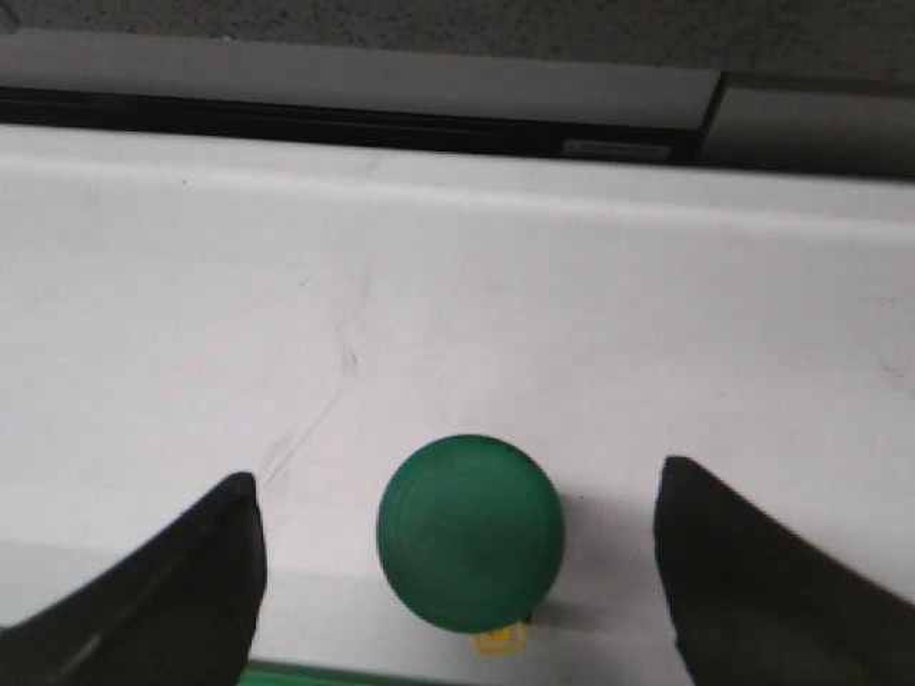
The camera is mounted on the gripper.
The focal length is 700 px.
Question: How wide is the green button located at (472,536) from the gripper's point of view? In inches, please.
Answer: 1.5 inches

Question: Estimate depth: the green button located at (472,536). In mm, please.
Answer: 139 millimetres

